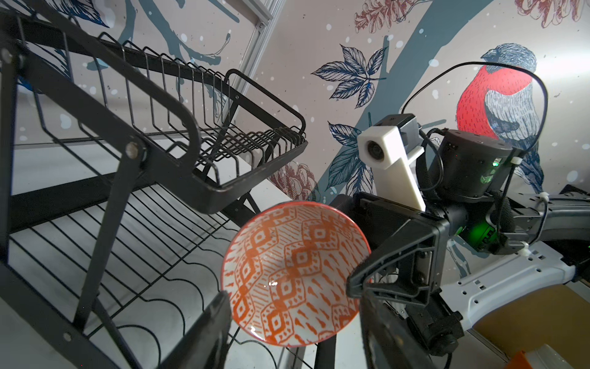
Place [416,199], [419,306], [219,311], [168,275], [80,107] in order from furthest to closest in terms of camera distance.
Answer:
[168,275] → [416,199] → [419,306] → [80,107] → [219,311]

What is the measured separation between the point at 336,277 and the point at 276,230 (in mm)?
67

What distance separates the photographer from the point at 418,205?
0.20 m

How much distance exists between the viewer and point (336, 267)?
177mm

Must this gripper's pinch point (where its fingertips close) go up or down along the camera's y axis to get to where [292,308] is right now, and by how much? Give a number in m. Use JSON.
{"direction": "down", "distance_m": 0.052}

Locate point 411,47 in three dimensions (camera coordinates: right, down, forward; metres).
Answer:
(0.325, -0.343, 0.568)

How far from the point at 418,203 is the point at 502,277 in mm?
335

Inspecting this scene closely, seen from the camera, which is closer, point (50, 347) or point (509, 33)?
point (50, 347)

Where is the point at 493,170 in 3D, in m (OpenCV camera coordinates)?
(0.202, -0.010, 0.209)

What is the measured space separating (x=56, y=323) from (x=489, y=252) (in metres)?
0.44

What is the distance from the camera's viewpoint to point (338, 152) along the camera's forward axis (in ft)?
2.31

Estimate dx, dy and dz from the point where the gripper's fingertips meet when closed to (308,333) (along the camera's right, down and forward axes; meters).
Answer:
(0.012, 0.069, 0.077)

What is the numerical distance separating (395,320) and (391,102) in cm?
65.4

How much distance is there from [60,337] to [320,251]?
0.24 metres

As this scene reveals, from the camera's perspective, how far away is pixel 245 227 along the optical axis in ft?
0.49

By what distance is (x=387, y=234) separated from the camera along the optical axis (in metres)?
0.20

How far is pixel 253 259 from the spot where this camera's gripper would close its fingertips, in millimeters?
79

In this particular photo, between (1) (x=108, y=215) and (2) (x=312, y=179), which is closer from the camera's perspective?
(1) (x=108, y=215)

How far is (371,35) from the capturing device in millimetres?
594

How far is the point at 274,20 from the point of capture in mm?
673

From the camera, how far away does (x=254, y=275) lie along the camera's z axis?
17.0cm

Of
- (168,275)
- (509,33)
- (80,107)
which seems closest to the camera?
(80,107)

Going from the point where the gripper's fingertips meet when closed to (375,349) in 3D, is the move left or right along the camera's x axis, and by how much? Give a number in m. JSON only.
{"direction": "right", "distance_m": 0.032}

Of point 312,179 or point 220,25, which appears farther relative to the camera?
point 312,179

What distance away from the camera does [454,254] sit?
2.139ft

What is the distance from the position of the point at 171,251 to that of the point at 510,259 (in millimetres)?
586

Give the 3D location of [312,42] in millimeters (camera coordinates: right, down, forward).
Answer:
(61, -407, 653)
